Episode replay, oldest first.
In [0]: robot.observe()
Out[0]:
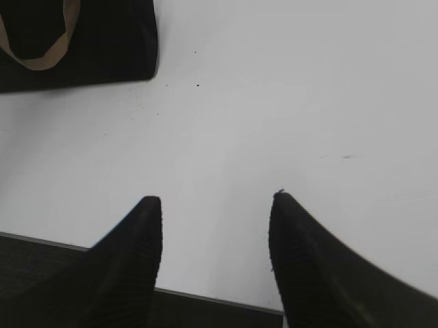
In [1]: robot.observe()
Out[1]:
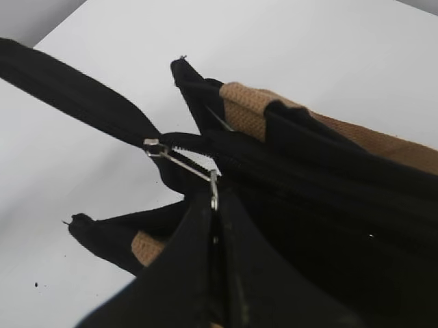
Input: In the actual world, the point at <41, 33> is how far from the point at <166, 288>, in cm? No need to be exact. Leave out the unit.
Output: 65
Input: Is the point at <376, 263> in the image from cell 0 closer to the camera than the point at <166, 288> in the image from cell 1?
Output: No
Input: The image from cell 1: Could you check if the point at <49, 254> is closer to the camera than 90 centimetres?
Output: Yes
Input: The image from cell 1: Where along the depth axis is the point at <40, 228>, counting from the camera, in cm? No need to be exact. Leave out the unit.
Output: 38
